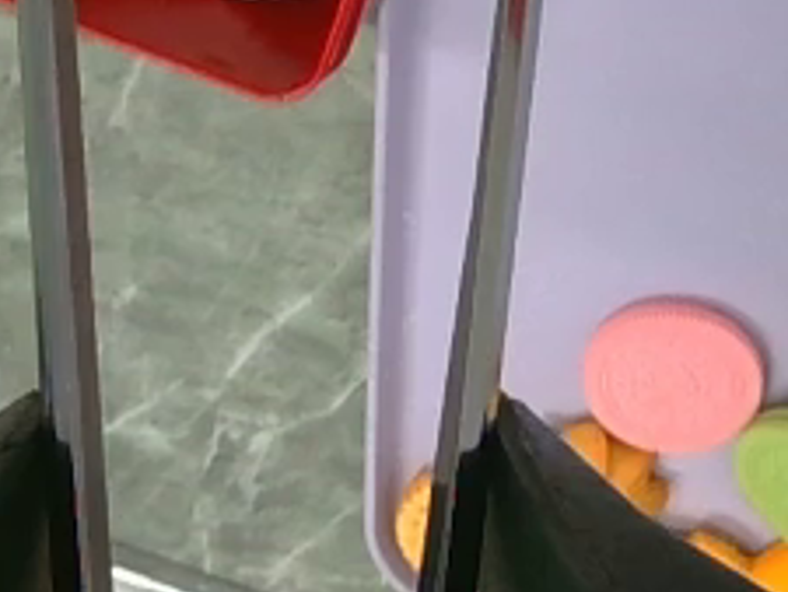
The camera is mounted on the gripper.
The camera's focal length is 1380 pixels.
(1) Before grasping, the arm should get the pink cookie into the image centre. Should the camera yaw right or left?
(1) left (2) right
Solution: 2
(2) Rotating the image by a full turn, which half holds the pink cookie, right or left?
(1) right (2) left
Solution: 1
